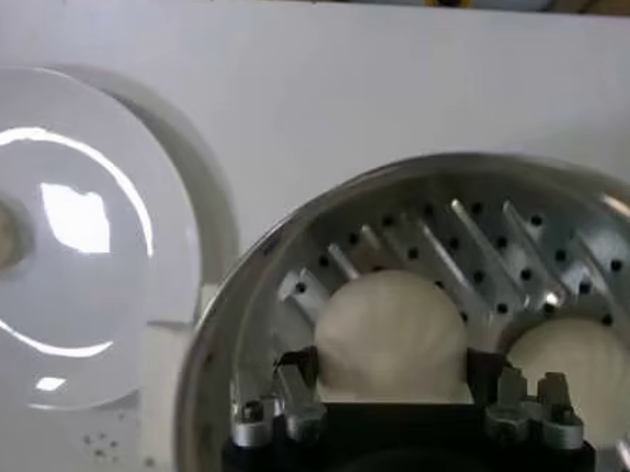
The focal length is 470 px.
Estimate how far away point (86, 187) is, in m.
0.429
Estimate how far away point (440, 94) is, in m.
0.400
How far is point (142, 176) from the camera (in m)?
0.418
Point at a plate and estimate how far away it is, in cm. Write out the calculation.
Pixel: (23, 136)
Edges: (54, 72), (54, 407)
Size in pixels = 407 − 72 = 335 px
Actual size ≈ 32.1 cm
Depth = focal length × actual size / size in pixels = 470 × 32.1 / 335 = 45.0 cm
